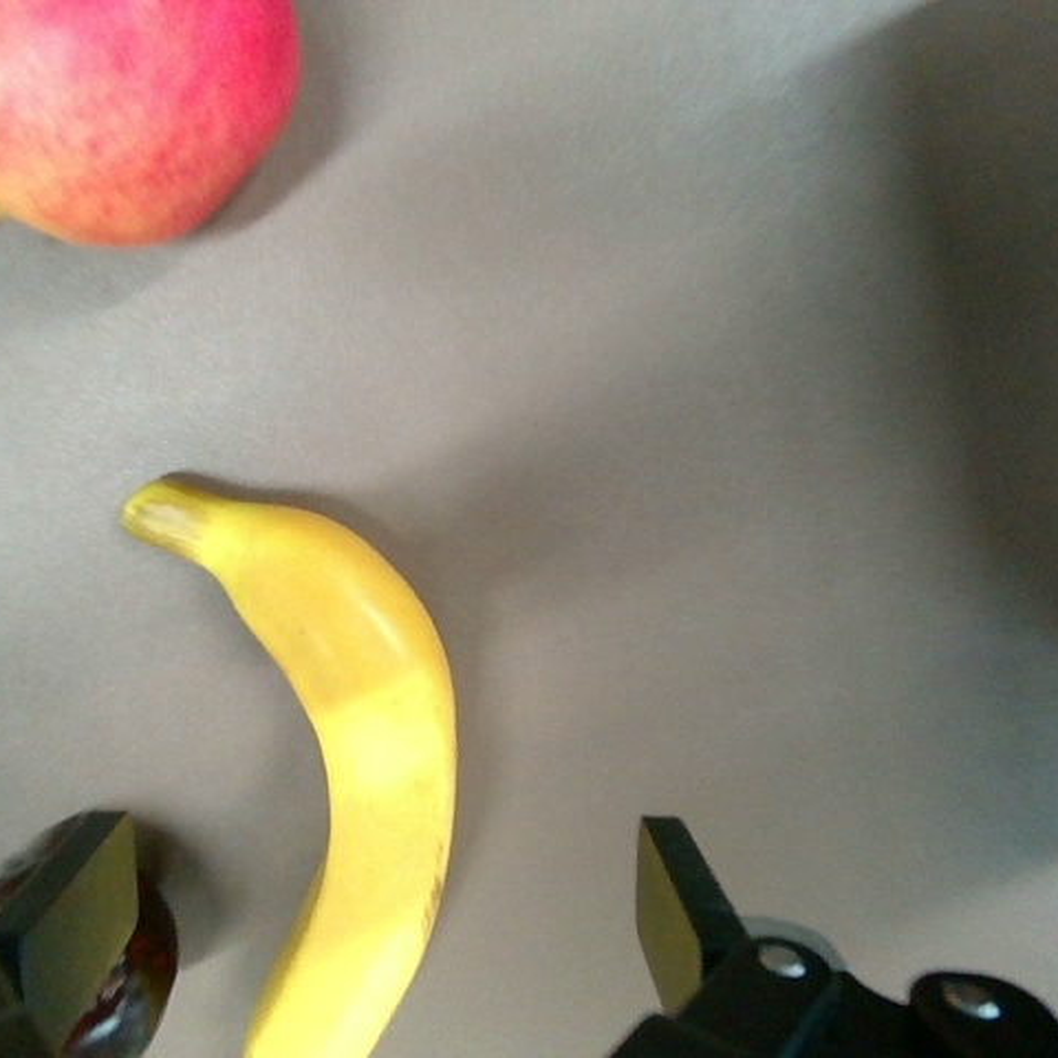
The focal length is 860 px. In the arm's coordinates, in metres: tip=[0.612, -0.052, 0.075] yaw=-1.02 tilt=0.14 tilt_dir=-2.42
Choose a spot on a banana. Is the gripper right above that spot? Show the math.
Banana: pixel (355, 752)
Going straight down, the gripper lands at: (392, 746)
Gap right in the image ≈ -0.009 m
Gap up in the image ≈ -0.001 m
Image right, in the arm's axes = (cos(yaw), sin(yaw)) = (cos(-1.02), sin(-1.02)) = (0.523, -0.852)
Image up, in the arm's axes = (-sin(yaw), cos(yaw)) = (0.852, 0.523)
Move = gap right × image right + gap up × image up = -0.009 × (0.523, -0.852) + (-0.001) × (0.852, 0.523) = (-0.006, 0.007) m
New position = tip + move = (0.612, -0.052) + (-0.006, 0.007) = (0.606, -0.045) m
Length of the move = √((-0.006)² + 0.007²) = 0.009 m
Lined up (within 0.02 m)? 0.009 < 0.02, so yes
